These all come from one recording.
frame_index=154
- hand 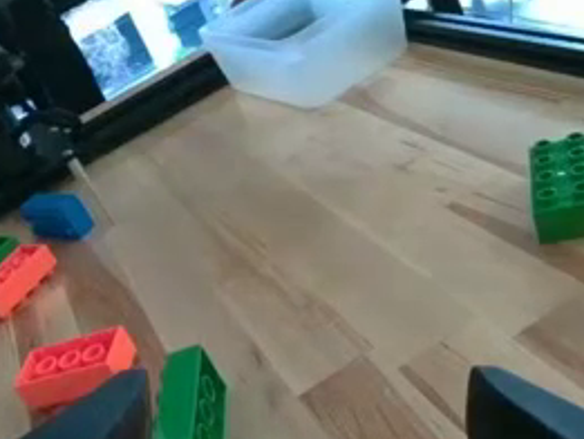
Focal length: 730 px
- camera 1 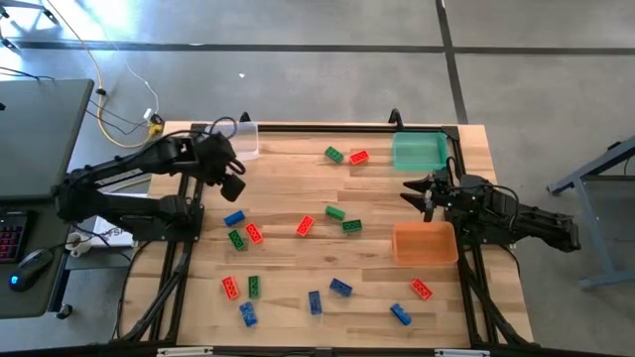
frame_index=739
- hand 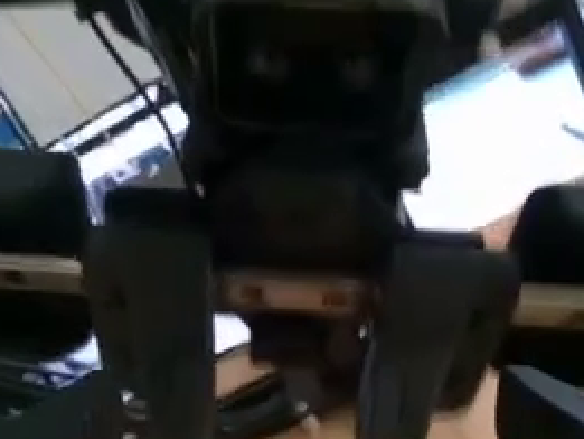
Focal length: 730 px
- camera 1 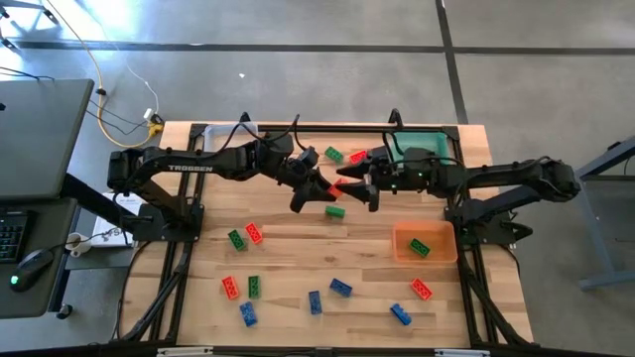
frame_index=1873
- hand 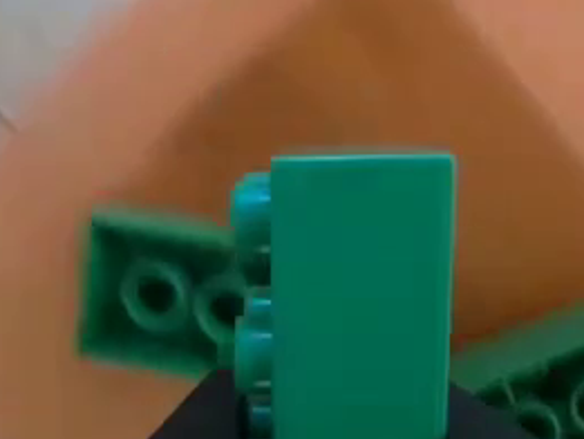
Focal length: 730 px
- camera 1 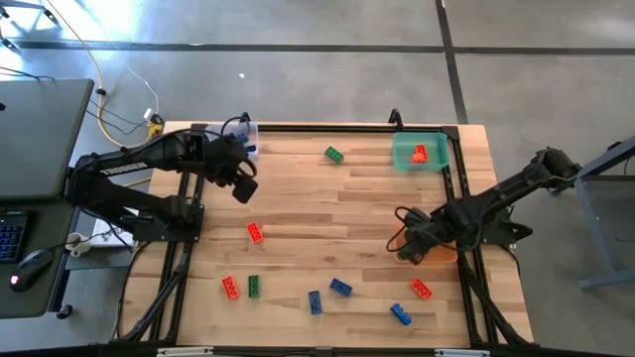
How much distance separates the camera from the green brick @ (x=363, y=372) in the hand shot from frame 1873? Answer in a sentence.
The z-distance from the camera to the green brick @ (x=363, y=372) in the hand shot from frame 1873 is 78 mm.

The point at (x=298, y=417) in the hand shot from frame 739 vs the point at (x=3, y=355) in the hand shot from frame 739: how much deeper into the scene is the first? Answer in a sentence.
Behind the point at (x=3, y=355) in the hand shot from frame 739, at a greater camera distance, sits the point at (x=298, y=417) in the hand shot from frame 739, by 446 mm.

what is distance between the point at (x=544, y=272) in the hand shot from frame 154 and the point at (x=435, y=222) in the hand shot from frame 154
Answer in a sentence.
The distance separating the point at (x=544, y=272) in the hand shot from frame 154 and the point at (x=435, y=222) in the hand shot from frame 154 is roughly 80 mm.

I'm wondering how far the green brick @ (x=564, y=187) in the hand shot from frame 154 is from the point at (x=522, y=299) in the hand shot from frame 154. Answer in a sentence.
The distance of the point at (x=522, y=299) in the hand shot from frame 154 from the green brick @ (x=564, y=187) in the hand shot from frame 154 is about 65 mm.

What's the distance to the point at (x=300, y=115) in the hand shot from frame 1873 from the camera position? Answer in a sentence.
Relative to the camera, the point at (x=300, y=115) in the hand shot from frame 1873 sits at a depth of 167 mm.

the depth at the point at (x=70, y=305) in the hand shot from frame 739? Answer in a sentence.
The z-distance from the camera to the point at (x=70, y=305) in the hand shot from frame 739 is 183 mm.

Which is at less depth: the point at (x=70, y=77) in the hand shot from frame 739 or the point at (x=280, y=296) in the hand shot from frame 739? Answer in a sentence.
Of the point at (x=280, y=296) in the hand shot from frame 739 and the point at (x=70, y=77) in the hand shot from frame 739, the one nearer the lens is the point at (x=280, y=296) in the hand shot from frame 739.

